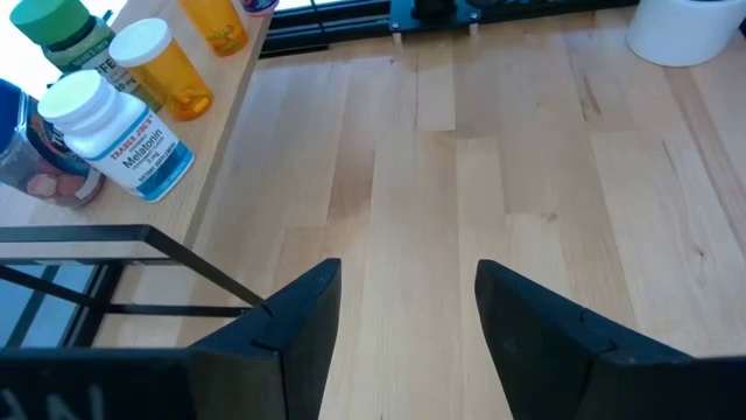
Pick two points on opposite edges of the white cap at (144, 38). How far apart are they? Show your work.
True size ≈ 4.3 cm
Endpoints: (114, 59), (166, 24)
Size in the image = sqrt((166 - 114)^2 + (59 - 24)^2) = 63 px
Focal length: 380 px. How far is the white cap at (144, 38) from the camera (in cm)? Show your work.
Depth = focal length * true size / size in the image = 380 * 4.3 / 63 = 25.9 cm
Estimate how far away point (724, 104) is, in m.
0.389
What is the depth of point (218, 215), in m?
0.440
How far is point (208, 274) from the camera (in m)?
0.269
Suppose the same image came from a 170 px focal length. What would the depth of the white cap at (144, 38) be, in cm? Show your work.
Depth = focal length * true size / size in the image = 170 * 4.3 / 63 = 11.6 cm
